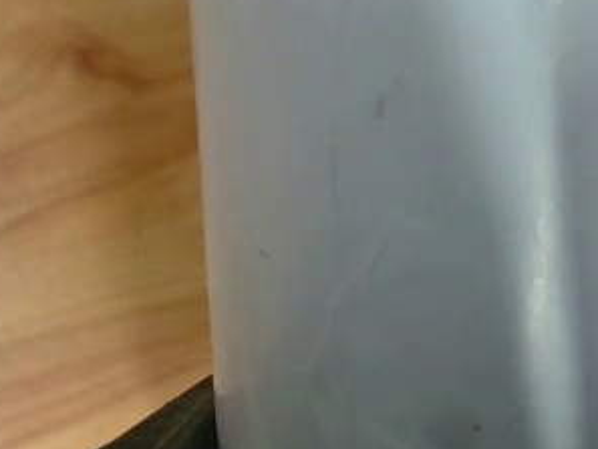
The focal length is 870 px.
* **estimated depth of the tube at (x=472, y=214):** 8.6 cm
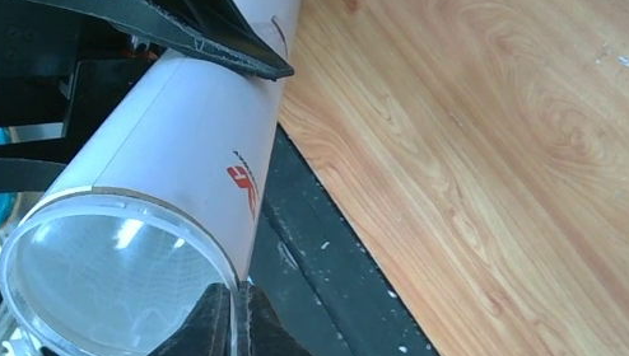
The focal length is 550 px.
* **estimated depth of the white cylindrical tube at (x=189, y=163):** 15.1 cm
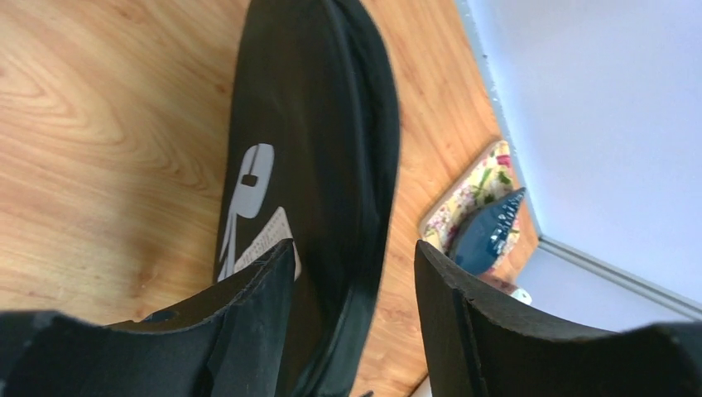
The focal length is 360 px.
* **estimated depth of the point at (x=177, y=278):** 31.5 cm
